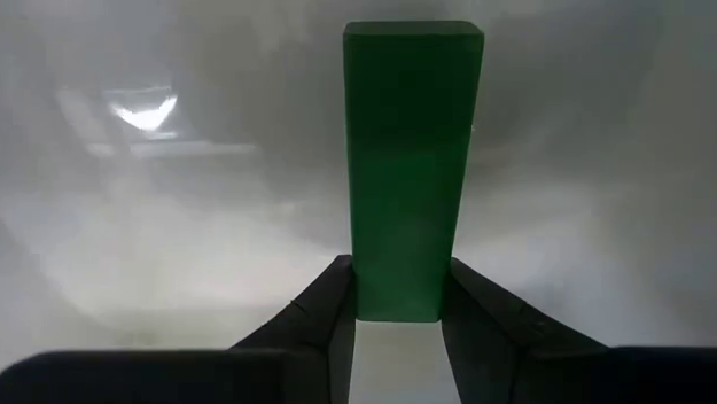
Input: which one closer to camera, the surface at <442, 386> or the surface at <366, 267>? Return JSON.
Output: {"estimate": "surface at <366, 267>"}
Input: Can you tell how much farther the camera is from the surface at <594, 241> than from the surface at <390, 57>, in inches? Return JSON.
Output: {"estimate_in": 1.7}
Input: Using depth, how far is the surface at <84, 186> from the surface at <390, 57>, in inches? Return JSON.
Output: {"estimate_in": 3.9}
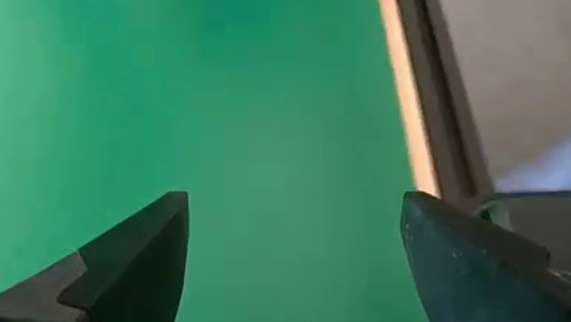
Input: which one closer to camera, the surface at <507, 258> or the surface at <68, 244>? Return JSON.
Output: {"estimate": "surface at <507, 258>"}
Input: Can you tell how much farther the camera is from the surface at <543, 14> than from the surface at <221, 129>, in inches? Return JSON.
Output: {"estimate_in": 39.2}
Input: Using depth, how far is the surface at <68, 244> from the surface at <251, 101>, in inches? Return JSON.
Output: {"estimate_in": 3.7}
